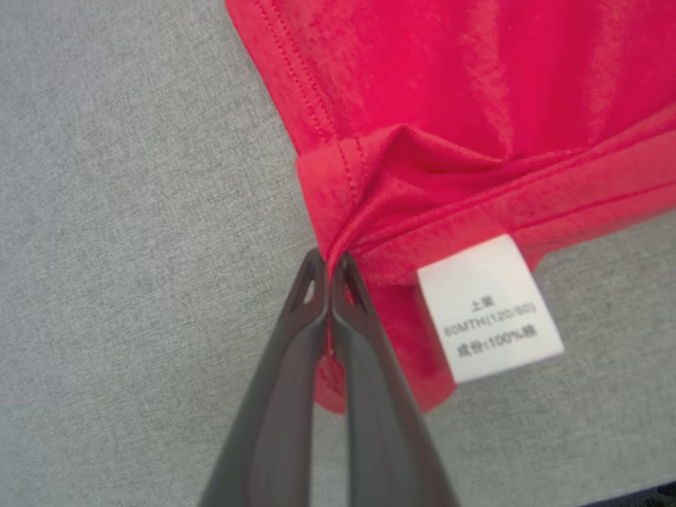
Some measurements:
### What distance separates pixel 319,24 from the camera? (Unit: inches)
5.1 inches

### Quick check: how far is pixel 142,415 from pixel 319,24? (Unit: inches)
7.2 inches

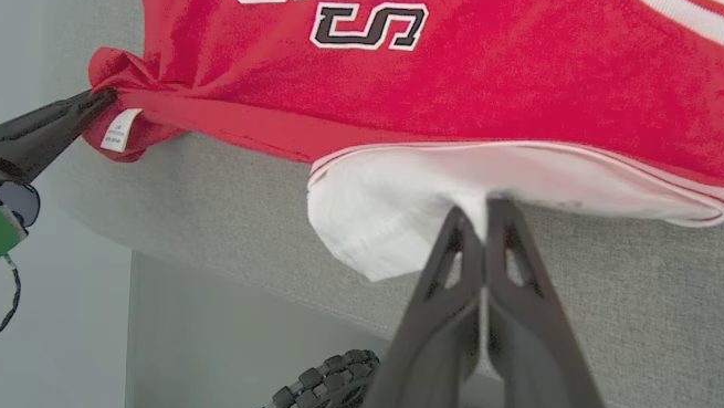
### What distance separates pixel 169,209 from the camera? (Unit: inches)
16.4 inches

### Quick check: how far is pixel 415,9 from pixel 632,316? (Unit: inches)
6.5 inches

